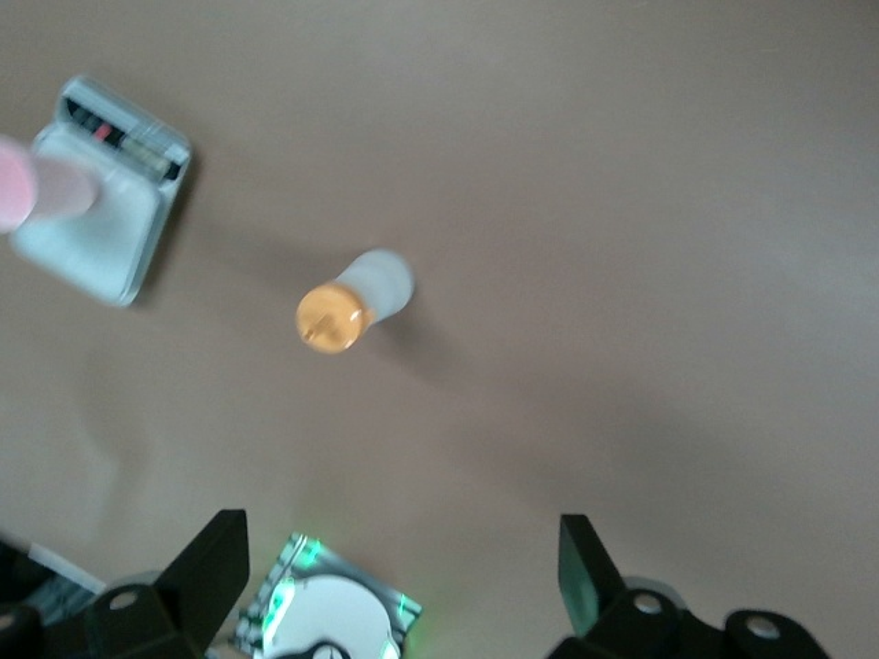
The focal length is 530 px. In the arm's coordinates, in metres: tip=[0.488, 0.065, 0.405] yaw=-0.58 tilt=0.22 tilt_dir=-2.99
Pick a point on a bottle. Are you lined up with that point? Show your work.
Bottle: at (377, 284)
Spot straight below the gripper: (492, 288)
Error right in the picture ≈ -0.097 m
Error up in the picture ≈ 0.017 m
Picture right, in the arm's axes = (cos(yaw), sin(yaw)) = (cos(-0.58), sin(-0.58)) = (0.836, -0.548)
Picture up, in the arm's axes = (-sin(yaw), cos(yaw)) = (0.548, 0.836)
Move = error right × picture right + error up × picture up = -0.097 × (0.836, -0.548) + 0.017 × (0.548, 0.836) = (-0.072, 0.067) m
Target = tip + move = (0.488, 0.065) + (-0.072, 0.067) = (0.416, 0.132) m
Length of the move = √((-0.072)² + 0.067²) = 0.098 m
Lined up (within 0.02 m)? 0.098 ≥ 0.02, so no
